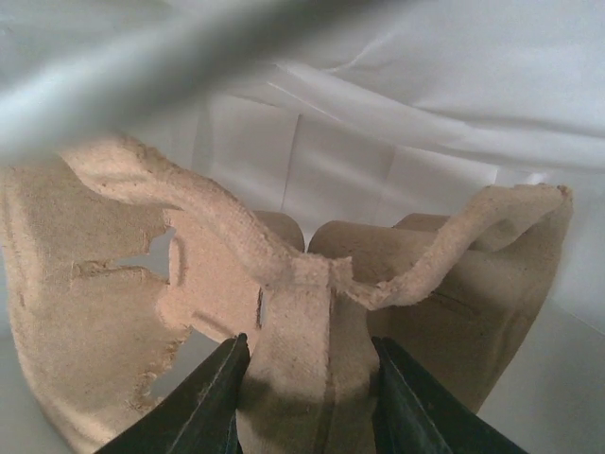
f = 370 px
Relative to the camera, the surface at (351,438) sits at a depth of 8.2 centimeters.
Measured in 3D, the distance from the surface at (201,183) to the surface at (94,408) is 10.5 centimeters.
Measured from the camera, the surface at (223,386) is 7.2 centimeters away.
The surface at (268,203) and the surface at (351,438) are 21.9 centimeters apart.
